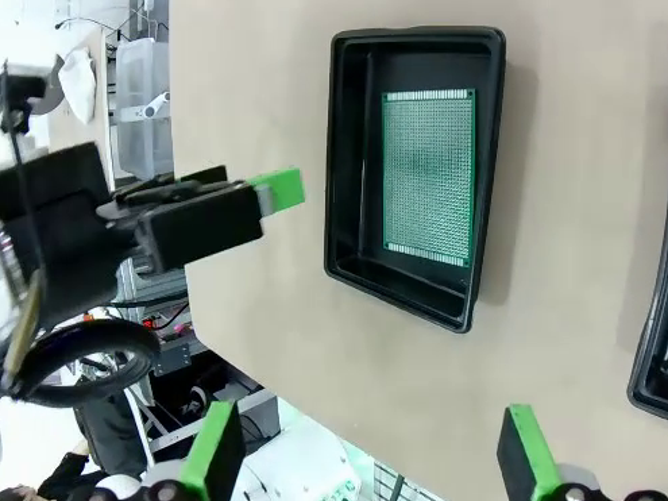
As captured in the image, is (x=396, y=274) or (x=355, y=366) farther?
(x=355, y=366)

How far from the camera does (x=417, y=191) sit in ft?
1.119

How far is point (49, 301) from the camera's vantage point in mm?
202

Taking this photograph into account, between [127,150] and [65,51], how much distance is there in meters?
1.484

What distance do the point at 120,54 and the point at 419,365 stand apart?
6.174 ft

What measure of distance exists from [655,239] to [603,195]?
0.127 feet

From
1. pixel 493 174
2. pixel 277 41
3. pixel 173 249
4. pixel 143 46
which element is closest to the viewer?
pixel 173 249

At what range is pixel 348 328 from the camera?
0.434 m

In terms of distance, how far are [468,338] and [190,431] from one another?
5.872ft

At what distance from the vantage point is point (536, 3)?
24.3cm

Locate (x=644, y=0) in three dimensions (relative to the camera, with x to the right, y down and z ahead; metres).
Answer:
(0.161, -0.137, 0.195)

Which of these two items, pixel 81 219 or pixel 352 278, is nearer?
pixel 81 219

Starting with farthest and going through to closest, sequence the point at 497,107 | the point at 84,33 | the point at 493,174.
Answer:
the point at 84,33, the point at 493,174, the point at 497,107

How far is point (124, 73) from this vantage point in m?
1.761

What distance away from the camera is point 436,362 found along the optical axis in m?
0.363

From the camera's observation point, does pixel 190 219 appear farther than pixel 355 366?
No

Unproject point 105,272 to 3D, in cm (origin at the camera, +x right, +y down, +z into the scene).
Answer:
(-11.6, 1.0, 22.6)

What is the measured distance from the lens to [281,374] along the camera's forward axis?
54.5 cm

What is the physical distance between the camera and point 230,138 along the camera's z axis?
52.3 centimetres

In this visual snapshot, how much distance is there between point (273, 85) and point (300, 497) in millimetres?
566

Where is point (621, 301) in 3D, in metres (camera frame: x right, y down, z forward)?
(0.165, 0.028, 0.243)

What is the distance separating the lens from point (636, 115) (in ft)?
0.710

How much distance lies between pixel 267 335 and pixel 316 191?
200mm
